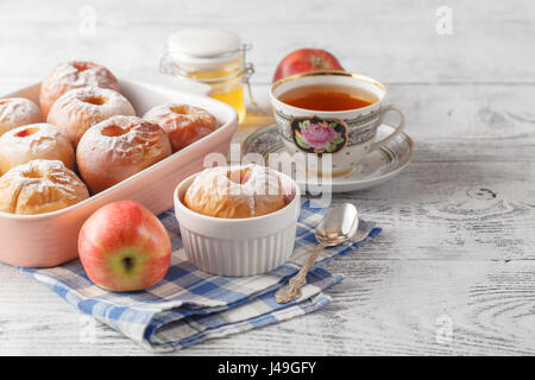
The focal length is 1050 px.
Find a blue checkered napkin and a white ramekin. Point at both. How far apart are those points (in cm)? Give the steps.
Blue checkered napkin: pixel (200, 293), depth ≈ 76.6 cm
White ramekin: pixel (238, 236), depth ≈ 77.4 cm
Difference in the image plane ≈ 5.0 cm
Depth difference = 77.4 - 76.6 = 0.8 cm
Total distance = √(difference in the image plane² + depth difference²) = √(5.0² + 0.8²) = 5.1 cm
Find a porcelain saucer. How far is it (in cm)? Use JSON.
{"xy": [363, 170], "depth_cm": 94.8}
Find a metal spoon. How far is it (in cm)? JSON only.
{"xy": [326, 238], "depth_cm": 82.8}
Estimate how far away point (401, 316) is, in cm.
76.0
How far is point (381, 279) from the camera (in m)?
0.799
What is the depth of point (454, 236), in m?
0.851
